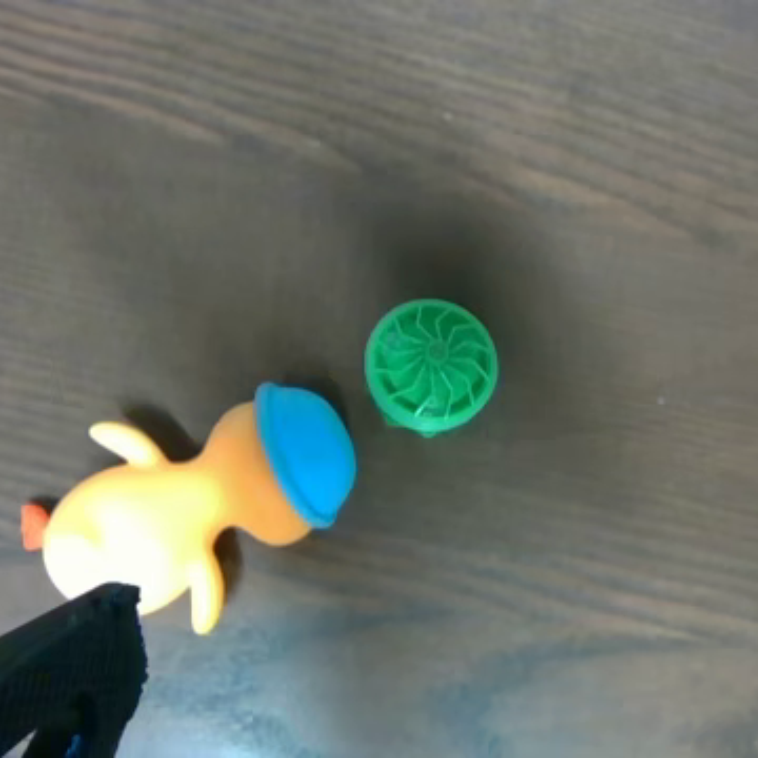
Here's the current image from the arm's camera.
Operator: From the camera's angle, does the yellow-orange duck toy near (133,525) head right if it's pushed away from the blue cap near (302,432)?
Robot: no
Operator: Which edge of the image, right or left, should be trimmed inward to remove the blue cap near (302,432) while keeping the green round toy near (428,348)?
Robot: left
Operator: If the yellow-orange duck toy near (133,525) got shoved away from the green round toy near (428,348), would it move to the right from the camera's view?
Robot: no
